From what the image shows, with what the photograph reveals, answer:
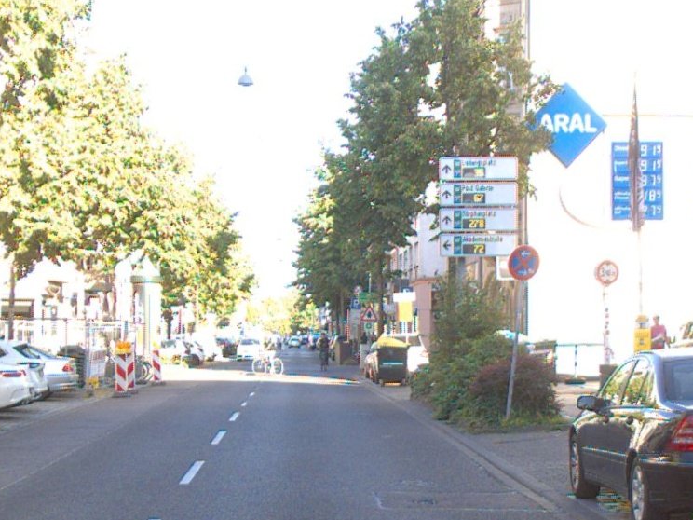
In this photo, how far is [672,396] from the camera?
11593mm

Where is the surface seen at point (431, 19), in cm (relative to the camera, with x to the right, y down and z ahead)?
(208, -558, 3703)

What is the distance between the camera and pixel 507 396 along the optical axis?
2521 centimetres

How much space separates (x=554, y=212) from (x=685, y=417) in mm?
36588

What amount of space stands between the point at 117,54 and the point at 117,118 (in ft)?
9.35

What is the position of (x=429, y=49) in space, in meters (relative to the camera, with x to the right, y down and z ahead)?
(2.02, -4.83, 36.64)

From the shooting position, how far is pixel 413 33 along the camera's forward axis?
118 feet

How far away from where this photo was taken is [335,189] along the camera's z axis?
62.6 metres

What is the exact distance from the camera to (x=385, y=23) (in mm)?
36203

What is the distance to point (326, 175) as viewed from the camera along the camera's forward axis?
2461 inches

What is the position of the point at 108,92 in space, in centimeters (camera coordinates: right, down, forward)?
(-823, -547, 5225)

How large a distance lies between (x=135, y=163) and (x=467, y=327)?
23116 mm

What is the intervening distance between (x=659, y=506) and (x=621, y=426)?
1233mm

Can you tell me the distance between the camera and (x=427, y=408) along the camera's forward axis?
31.0 meters

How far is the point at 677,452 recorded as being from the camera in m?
11.5

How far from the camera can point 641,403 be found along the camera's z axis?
41.1 ft
